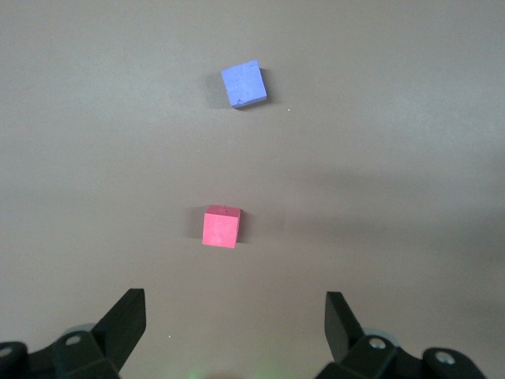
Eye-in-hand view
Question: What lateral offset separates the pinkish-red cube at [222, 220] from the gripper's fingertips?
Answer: 1.9 inches to the left

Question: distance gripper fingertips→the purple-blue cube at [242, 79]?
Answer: 16.1 inches

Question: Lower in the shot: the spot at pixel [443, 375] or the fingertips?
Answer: the spot at pixel [443, 375]

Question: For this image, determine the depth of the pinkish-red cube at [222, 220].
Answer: 21.3 inches

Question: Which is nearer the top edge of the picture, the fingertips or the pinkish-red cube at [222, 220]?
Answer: the pinkish-red cube at [222, 220]

